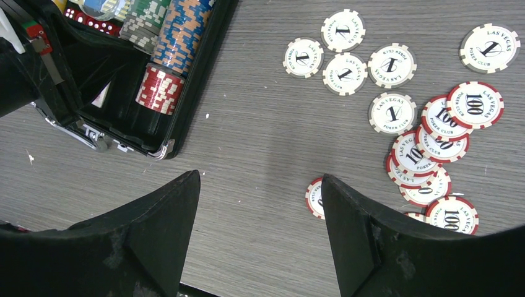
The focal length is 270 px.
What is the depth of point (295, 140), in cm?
26.2
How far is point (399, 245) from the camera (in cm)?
6.3
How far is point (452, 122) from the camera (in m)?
0.216
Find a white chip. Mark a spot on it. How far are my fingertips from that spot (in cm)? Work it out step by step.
Where the fingertips would meet: pixel (258, 179), depth ≈ 14.9 cm
White chip: pixel (392, 112), depth ≈ 23.3 cm
Ahead = object depth - fingertip depth = 23.3 - 14.9 = 8.4 cm
Right of the fingertips ≈ 11.6 cm
Down from the fingertips ≈ -4.9 cm
Total distance = √(ahead² + right² + down²) = √(8.4² + 11.6² + (-4.9)²) = 15.1 cm
